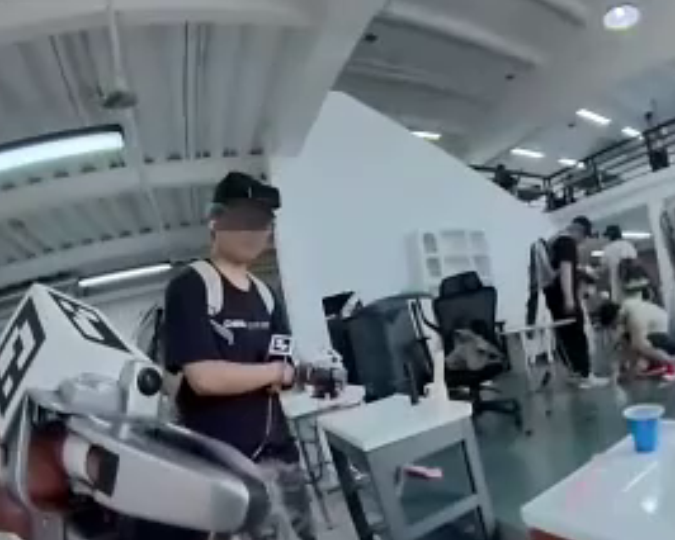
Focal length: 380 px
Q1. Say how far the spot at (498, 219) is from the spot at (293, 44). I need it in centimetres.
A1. 343.6 centimetres

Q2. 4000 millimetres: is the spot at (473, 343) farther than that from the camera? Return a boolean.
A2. false

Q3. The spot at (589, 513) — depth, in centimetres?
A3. 36.8 centimetres

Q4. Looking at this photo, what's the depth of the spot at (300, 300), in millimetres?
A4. 3347 millimetres

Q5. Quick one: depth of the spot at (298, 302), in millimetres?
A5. 3325 millimetres

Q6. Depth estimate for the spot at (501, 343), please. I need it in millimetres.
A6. 2566 millimetres

